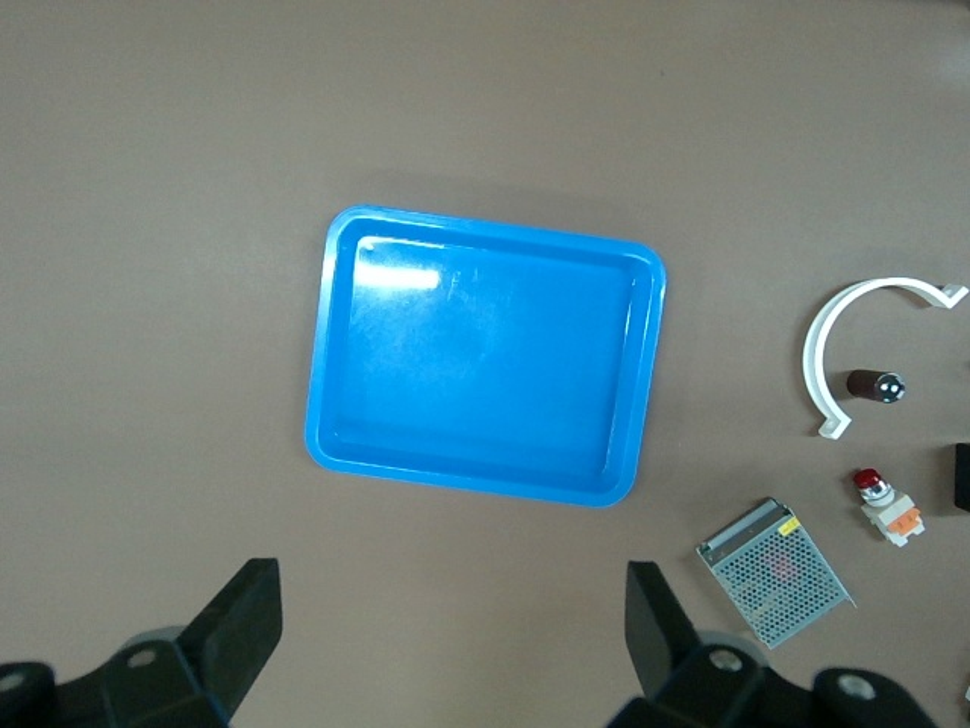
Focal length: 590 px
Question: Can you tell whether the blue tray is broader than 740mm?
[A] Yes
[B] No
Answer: B

